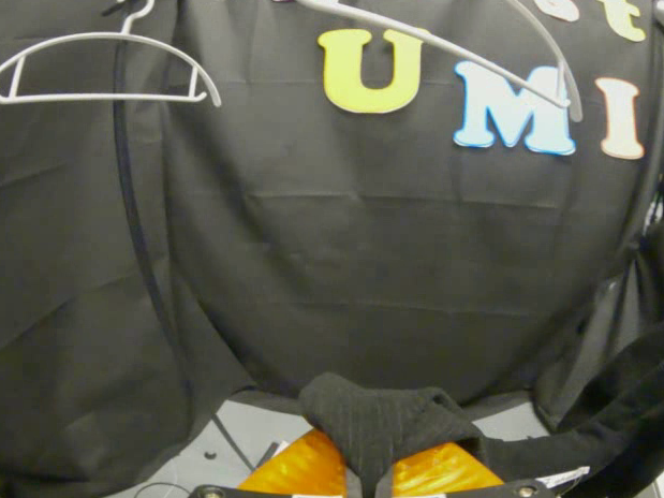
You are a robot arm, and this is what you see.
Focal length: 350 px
Input: Which lies at the greater depth: the surface at (190, 179) or the surface at (248, 354)?
Output: surface at (248, 354)
Input: How far is the surface at (222, 297) from where the picture was taken in cm?
Output: 112
Input: how far away is the surface at (155, 78) from the camera in this shot
(in cm)
Output: 89
Input: Measure the surface at (155, 78) to the surface at (233, 299), straight line. (in cm)
Output: 89
Input: Could you estimate how far the surface at (161, 360) is from the camera in cm?
Output: 94
Input: camera distance: the surface at (233, 299) less than the surface at (426, 181)?
Output: no
Input: How far apart, point to point, are the surface at (222, 297) and the surface at (190, 179) in cm?
Output: 45
